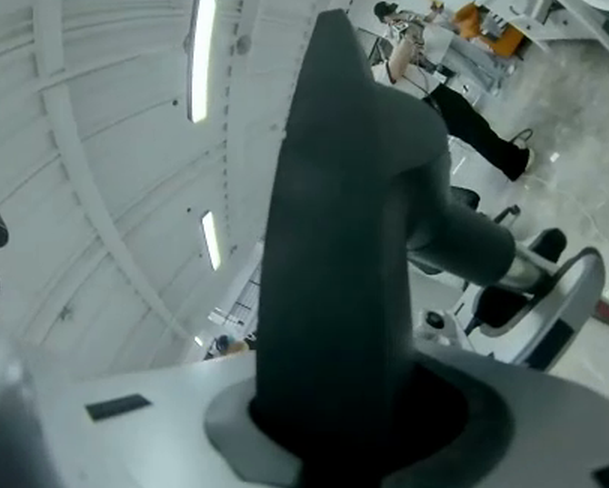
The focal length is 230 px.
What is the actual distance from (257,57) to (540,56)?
328.2cm

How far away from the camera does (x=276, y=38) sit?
8.391ft

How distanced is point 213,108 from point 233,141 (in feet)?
2.039

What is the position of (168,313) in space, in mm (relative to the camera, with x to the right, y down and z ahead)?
(-1966, 986, 3160)

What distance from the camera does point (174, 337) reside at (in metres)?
3.657

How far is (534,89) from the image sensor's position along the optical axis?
98.4 cm

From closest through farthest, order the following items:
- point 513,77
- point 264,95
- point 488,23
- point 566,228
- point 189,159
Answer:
point 566,228
point 488,23
point 513,77
point 189,159
point 264,95

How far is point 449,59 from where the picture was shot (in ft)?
5.463

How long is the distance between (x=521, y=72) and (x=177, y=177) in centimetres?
386.5

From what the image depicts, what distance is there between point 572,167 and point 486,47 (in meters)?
2.117

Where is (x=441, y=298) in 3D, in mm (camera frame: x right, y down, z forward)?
(878, 379, 1292)

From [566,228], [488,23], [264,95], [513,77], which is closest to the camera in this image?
[566,228]

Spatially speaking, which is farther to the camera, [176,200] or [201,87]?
[176,200]

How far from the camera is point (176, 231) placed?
2.939 meters

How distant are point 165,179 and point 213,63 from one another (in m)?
1.306

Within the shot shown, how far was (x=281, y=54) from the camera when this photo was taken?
2.932 meters

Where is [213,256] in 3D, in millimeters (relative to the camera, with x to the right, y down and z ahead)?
(-1378, 190, 3499)

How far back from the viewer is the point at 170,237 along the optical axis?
2869 mm

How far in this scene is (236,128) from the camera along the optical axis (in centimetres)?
285.3

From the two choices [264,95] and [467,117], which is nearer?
[467,117]

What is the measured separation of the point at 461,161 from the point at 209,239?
3.398 m

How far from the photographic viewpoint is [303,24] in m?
2.848

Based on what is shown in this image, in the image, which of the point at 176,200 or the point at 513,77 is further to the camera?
the point at 176,200
